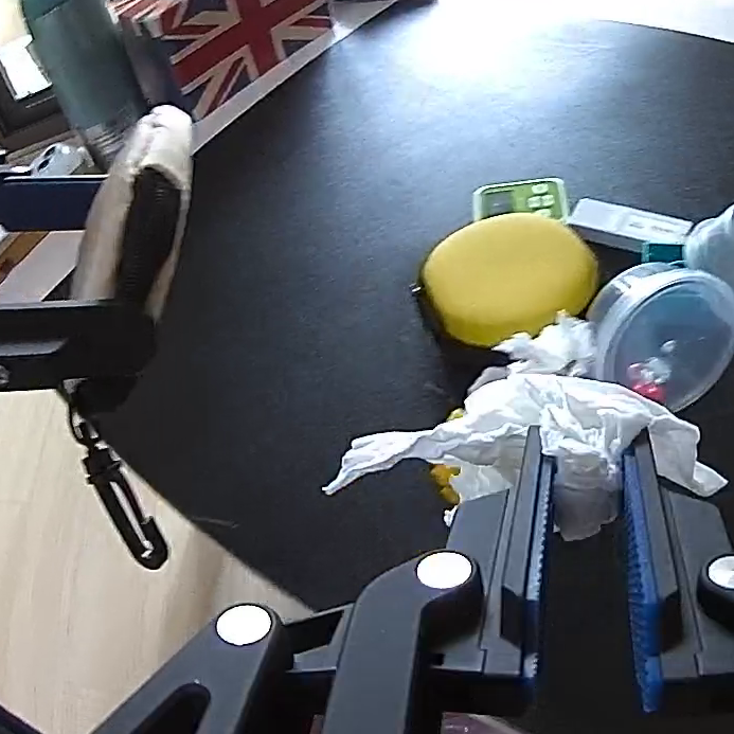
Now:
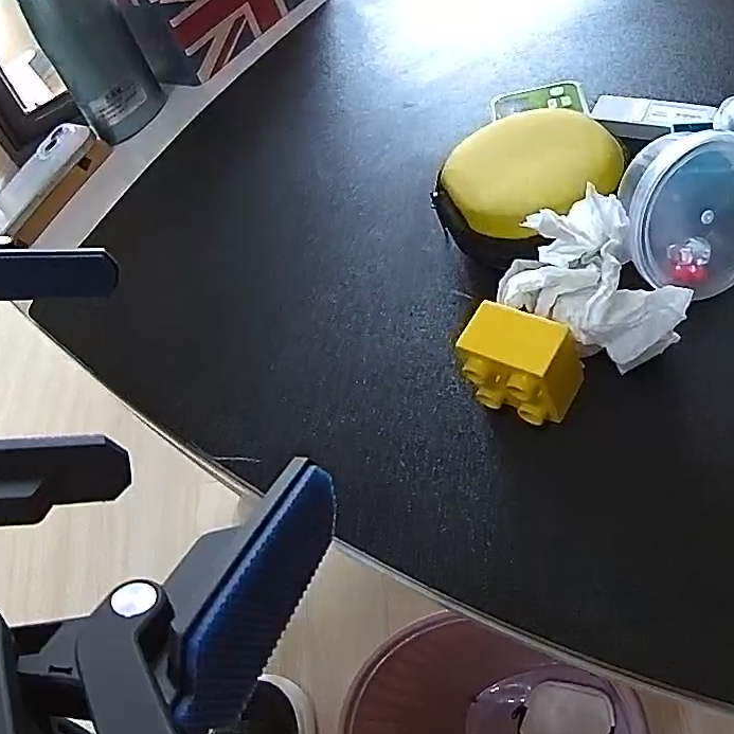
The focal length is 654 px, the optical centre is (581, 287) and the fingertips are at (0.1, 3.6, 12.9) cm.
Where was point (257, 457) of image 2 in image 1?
[236, 522]
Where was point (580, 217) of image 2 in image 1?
[551, 342]
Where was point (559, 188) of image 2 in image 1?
[534, 300]
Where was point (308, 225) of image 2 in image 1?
[292, 300]
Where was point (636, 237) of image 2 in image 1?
[601, 362]
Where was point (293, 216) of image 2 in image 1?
[278, 289]
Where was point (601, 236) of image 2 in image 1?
[568, 358]
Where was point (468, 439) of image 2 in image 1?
[433, 529]
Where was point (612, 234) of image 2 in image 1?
[579, 360]
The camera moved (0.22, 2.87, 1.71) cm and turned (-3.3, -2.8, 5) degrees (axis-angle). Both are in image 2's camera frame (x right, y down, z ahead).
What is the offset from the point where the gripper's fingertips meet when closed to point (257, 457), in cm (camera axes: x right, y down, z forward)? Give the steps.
Match in image 1: (236, 522)
Lens distortion: too large to triangulate
Depth ≈ 21.6 cm
Right of the camera ≈ -12.0 cm
Down from the camera ≈ 6.3 cm
Offset = (right, down, depth) - fingertips = (-12.0, 6.3, 21.6) - (0.1, 3.6, 12.9) = (-12.1, 2.7, 8.7) cm
Would the fingertips close on that exact spot? no
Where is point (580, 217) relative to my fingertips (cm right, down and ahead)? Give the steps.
Match in image 1: (551, 342)
Lens distortion: small
Corrected for the turn = (551, 342) rotated by (3.3, 2.8, -5) degrees = (586, 305)
Parallax in y = 305 - 217 = 88 px
Pixels from centre = 305 - 287 = 18 px
Depth = (focal length × move down - pixels from centre × move ahead) / parallax = (654 × 2.87 - 18 × 1.71) / 88 = (1876.98 - 30.78) / 88 = 1846.2 / 88 = 21.0 cm
Right of the camera = (x - centre x) × depth / focal length = (580 - 581) × 21.0 / 654 = 0.0 cm
Down from the camera = (y - centre y) × depth / focal length = (217 - 287) × 21.0 / 654 = -2.2 cm
Offset = (right, down, depth) - fingertips = (0.0, -2.2, 21.0) - (0.1, 3.6, 12.9) = (-0.1, -5.8, 8.1) cm
Would the fingertips close on that exact spot? no
